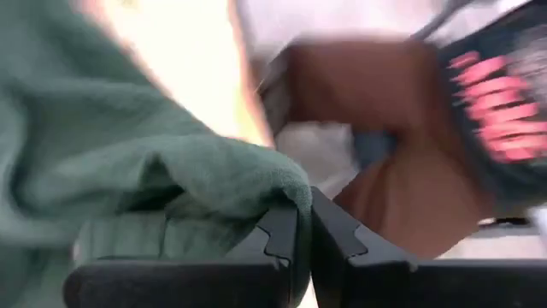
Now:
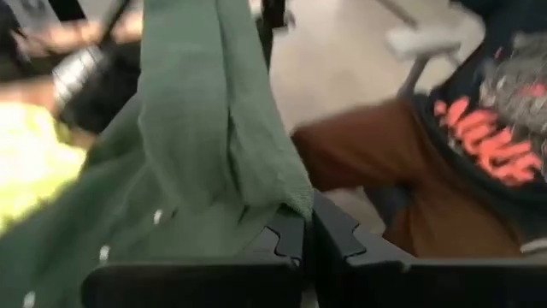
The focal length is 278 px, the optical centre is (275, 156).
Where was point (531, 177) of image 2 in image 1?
[530, 156]
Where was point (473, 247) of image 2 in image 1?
[449, 210]
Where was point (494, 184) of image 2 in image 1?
[487, 154]
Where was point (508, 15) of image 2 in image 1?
out of view
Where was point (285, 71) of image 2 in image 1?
out of view
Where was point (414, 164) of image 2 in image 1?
[415, 115]
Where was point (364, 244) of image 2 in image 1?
on the gripper
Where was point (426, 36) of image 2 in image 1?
out of view
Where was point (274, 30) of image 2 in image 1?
out of view
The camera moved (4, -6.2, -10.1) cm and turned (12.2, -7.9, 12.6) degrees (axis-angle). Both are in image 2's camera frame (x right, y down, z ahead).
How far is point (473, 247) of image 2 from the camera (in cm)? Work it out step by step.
In image 1: (449, 210)
Lens distortion: small
With the camera's turn undone = (449, 210) rotated by (-12.2, 7.9, -12.6) degrees = (536, 232)
Shift in x = 536 − 473 = 63 px
Pixels from centre = 536 − 275 = 261 px
Depth = (focal length × move right − pixels from centre × move ahead) ÷ shift = (278 × 4 − 261 × (-10.1)) ÷ 63 = (1112 − (-2636.1)) ÷ 63 = 3748.1 ÷ 63 = 59.5 cm
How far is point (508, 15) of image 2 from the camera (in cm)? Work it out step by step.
In image 1: out of view, so can't triangulate
Estimated depth ≈ 61.1 cm
